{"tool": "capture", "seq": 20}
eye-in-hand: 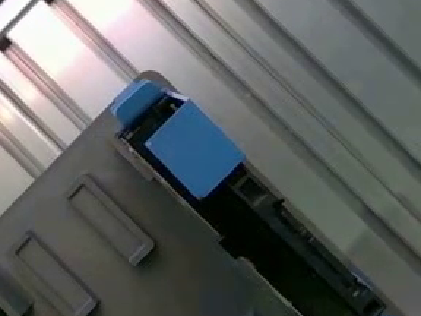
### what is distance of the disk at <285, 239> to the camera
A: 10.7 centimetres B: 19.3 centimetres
B

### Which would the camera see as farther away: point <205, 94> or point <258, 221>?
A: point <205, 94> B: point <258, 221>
A

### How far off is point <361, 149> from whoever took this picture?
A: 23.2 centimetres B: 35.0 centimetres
B

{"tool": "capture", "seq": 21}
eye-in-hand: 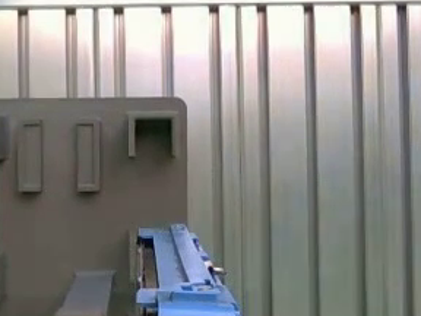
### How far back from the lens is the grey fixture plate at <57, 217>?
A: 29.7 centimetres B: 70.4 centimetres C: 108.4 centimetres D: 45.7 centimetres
D

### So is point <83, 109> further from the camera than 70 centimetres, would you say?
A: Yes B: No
B

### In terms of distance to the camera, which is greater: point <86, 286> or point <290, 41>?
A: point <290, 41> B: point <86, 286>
A

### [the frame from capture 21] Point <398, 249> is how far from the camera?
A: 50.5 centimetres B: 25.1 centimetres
A

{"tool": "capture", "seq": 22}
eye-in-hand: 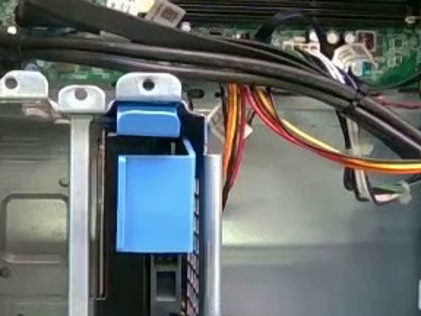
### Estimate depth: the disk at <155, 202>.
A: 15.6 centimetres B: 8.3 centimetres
A

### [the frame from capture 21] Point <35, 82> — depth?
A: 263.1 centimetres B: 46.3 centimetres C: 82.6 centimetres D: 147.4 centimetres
B

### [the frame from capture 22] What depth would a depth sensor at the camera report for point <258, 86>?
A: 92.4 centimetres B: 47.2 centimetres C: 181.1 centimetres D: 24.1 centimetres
D

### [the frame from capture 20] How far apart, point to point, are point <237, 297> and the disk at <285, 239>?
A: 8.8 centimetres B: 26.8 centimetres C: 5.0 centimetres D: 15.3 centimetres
D

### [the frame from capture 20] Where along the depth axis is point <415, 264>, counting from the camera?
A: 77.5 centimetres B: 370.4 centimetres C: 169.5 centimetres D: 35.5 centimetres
D

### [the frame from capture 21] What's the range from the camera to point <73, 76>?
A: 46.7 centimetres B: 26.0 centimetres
A

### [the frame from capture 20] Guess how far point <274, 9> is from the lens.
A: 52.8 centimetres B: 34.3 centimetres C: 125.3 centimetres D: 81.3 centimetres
B

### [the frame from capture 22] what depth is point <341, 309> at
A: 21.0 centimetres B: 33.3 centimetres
B

